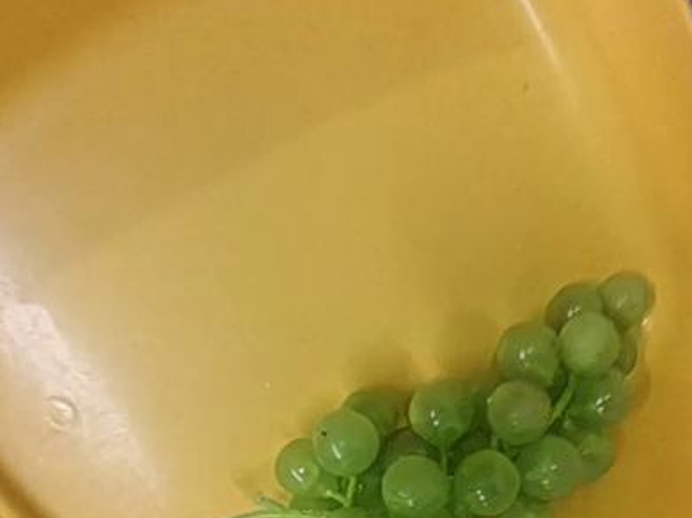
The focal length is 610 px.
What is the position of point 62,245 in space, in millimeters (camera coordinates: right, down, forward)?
(-87, -4, 173)

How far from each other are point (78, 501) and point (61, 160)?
0.115 m

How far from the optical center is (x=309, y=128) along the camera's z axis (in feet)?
0.574

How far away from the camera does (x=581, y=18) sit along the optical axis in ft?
0.544

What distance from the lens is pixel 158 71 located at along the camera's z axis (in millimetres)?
167

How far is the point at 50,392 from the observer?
18.0 centimetres

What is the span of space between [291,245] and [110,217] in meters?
0.056

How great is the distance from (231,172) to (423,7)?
76mm

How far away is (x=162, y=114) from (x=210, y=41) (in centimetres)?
2.5

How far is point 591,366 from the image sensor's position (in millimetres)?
163

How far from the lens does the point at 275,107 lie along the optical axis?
17.3 cm

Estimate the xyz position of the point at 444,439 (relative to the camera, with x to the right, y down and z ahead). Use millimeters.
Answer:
(27, 50, 164)

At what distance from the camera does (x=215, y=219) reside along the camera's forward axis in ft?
0.579

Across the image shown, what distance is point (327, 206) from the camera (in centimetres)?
17.9

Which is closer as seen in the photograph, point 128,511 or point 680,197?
point 680,197

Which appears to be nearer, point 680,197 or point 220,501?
point 680,197

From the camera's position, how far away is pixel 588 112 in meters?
0.180

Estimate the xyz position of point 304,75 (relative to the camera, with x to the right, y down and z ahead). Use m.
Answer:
(-0.012, -0.054, 0.172)

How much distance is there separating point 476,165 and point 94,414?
0.476ft

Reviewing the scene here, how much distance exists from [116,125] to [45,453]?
11.2 centimetres
